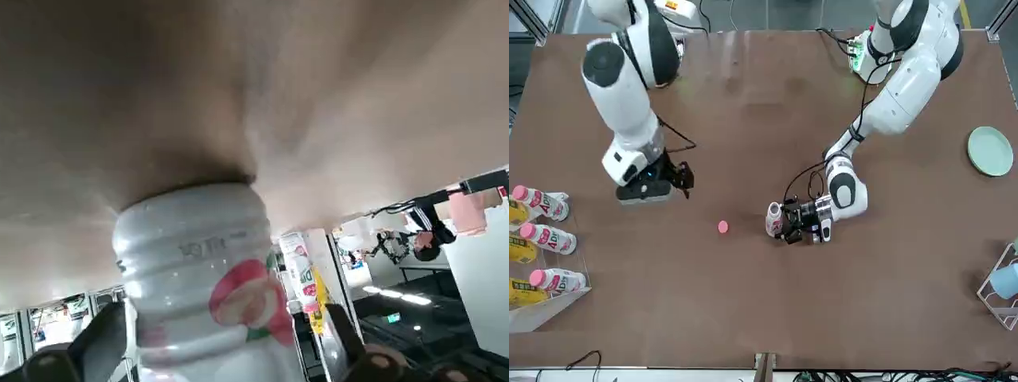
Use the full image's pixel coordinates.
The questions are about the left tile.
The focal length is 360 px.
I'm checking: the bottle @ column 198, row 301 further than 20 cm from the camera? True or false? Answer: false
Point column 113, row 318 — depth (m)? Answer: 0.127 m or so.
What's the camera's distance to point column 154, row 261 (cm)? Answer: Somewhere near 11.8 cm.
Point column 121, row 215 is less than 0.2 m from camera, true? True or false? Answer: true
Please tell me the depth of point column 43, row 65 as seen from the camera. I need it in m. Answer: The depth is 0.045 m.
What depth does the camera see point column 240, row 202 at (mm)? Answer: Roughly 128 mm from the viewpoint.
